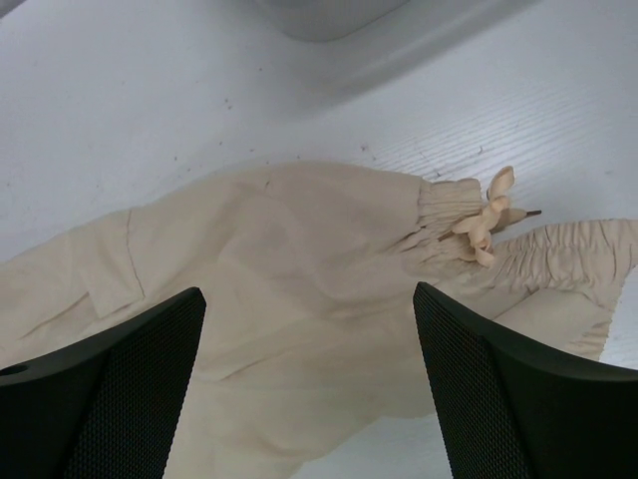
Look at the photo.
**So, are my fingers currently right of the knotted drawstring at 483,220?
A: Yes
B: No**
B

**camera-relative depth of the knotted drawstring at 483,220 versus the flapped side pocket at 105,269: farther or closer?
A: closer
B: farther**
A

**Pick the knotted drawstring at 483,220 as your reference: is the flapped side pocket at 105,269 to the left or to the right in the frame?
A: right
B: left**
B

